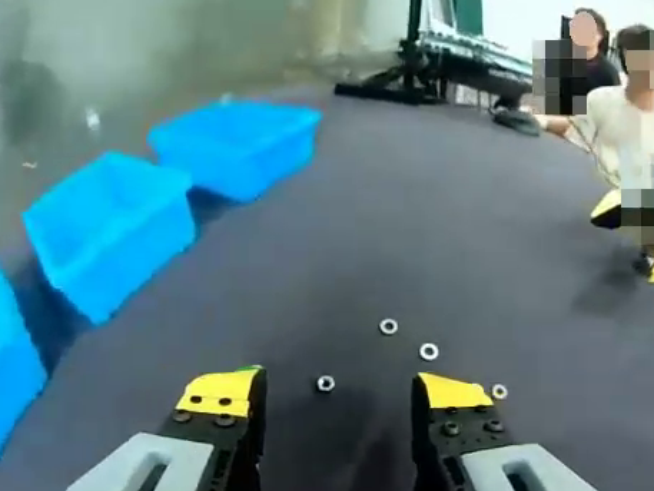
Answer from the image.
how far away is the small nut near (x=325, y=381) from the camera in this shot ~0.139 meters.
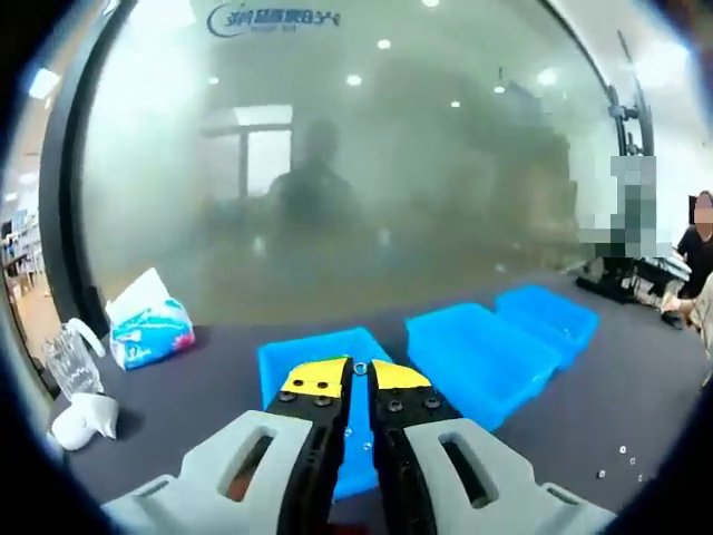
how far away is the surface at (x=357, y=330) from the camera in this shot ~0.252 meters.
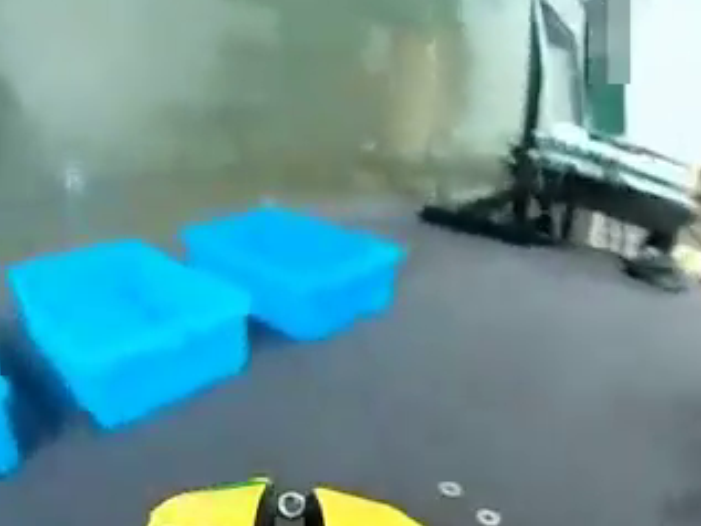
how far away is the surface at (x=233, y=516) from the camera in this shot ~0.082 meters.
